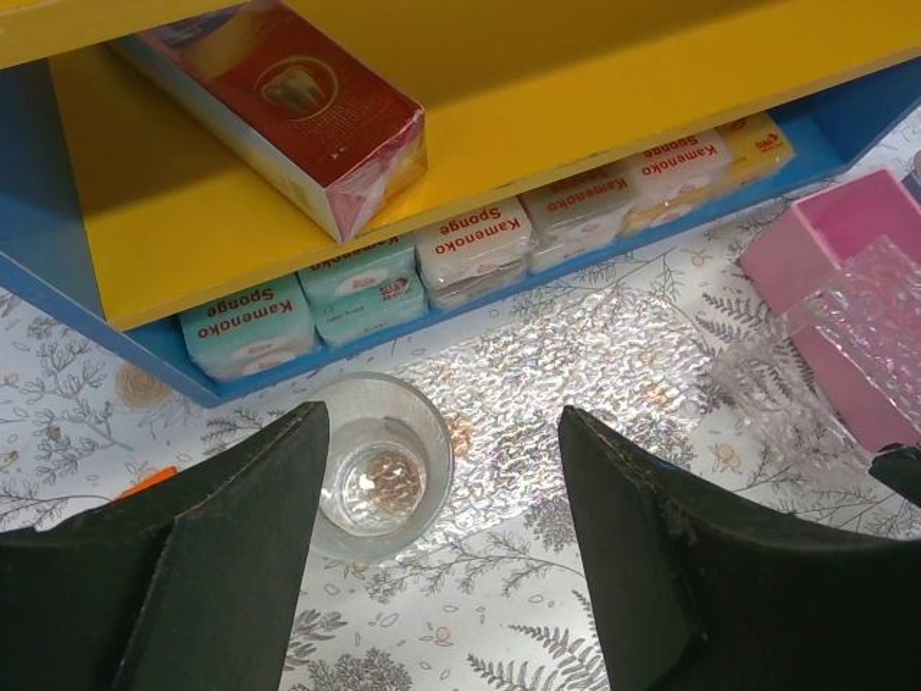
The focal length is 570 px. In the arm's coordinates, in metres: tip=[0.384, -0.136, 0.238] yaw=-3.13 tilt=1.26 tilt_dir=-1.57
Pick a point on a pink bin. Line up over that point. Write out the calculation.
Pink bin: pixel (803, 241)
Where the gripper would land: (438, 482)
Error right in the picture ~ 0.227 m
Error up in the picture ~ 0.155 m
Picture right, in the arm's axes = (cos(yaw), sin(yaw)) = (cos(-3.13), sin(-3.13)) = (-1.000, -0.012)
Picture up, in the arm's axes = (-sin(yaw), cos(yaw)) = (0.012, -1.000)
Move = error right * picture right + error up * picture up = 0.227 * (-1.000, -0.012) + 0.155 * (0.012, -1.000) = (-0.225, -0.158) m
Goal = tip + move = (0.384, -0.136) + (-0.225, -0.158) = (0.159, -0.294) m
Length of the move = sqrt((-0.225)**2 + (-0.158)**2) = 0.275 m
Lined up to begin with (within 0.02 m)? 0.275 >= 0.02, so no
